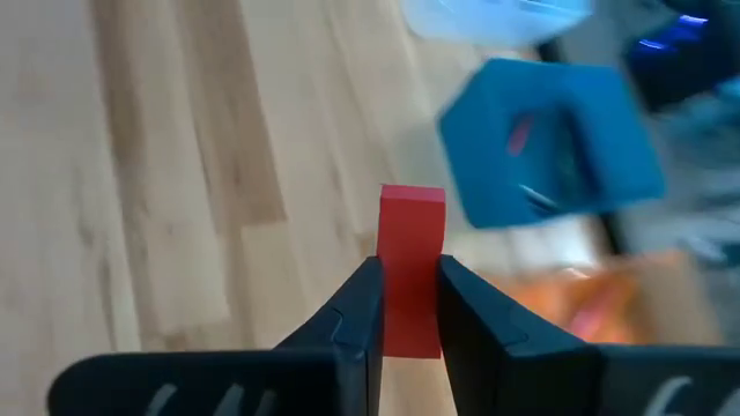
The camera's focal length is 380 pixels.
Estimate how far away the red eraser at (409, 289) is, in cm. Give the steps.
Physical size ~ 4.7 cm
Edges: (407, 357), (413, 186)
Size in the image = sqrt((413 - 407)**2 + (357 - 186)**2) = 171 px
Depth = focal length * physical size / size in the image = 380 * 4.7 / 171 = 10.4 cm
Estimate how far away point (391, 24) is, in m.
0.327
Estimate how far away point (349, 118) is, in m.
0.283
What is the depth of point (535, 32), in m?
0.380
